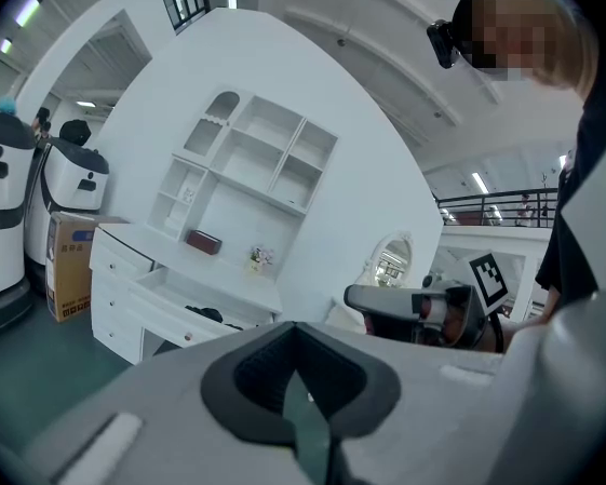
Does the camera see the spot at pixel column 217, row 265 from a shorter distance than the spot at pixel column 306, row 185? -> yep
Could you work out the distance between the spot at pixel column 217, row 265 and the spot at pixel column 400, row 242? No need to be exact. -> 162 cm
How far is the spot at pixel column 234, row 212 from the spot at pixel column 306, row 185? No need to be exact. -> 59 cm
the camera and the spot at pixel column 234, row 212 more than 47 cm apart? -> yep
